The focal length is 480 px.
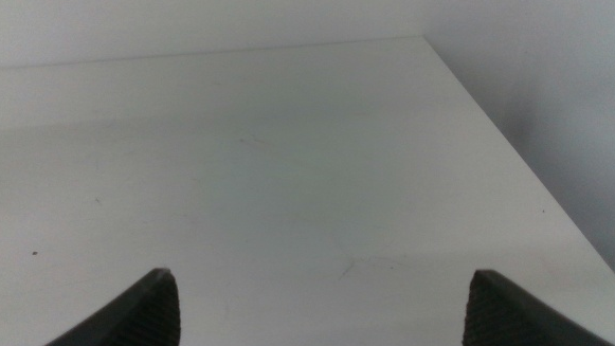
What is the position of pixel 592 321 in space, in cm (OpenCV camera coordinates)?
(15.2, 7.9, 26.1)

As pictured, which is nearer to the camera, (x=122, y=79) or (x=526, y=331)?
(x=526, y=331)

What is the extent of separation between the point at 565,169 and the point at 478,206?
0.310m

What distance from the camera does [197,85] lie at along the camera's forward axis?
1.778 ft

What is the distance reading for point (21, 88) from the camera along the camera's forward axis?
22.01 inches

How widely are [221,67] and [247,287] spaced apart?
1.184 feet

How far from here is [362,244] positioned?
0.315 metres

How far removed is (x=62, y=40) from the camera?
602mm

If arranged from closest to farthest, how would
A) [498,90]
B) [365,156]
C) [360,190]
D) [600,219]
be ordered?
[360,190] < [365,156] < [600,219] < [498,90]

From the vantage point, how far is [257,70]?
568 mm

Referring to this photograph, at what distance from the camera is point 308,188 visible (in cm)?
37.0

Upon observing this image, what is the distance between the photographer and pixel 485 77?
67.4cm

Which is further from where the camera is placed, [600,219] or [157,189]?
[600,219]

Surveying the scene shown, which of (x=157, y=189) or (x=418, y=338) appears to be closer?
(x=418, y=338)

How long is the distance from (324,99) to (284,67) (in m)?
0.104

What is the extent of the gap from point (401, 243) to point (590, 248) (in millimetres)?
115

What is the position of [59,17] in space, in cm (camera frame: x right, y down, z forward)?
(-30.7, -19.3, 58.6)

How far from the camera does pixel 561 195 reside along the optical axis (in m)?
0.599

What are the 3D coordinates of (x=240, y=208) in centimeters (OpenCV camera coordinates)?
(-5.0, 2.7, 35.4)

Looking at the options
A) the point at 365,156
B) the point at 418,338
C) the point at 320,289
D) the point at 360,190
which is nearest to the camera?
the point at 418,338

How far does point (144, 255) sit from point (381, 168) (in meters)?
0.192

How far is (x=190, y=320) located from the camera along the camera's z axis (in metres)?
0.272

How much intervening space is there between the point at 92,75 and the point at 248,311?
432 millimetres
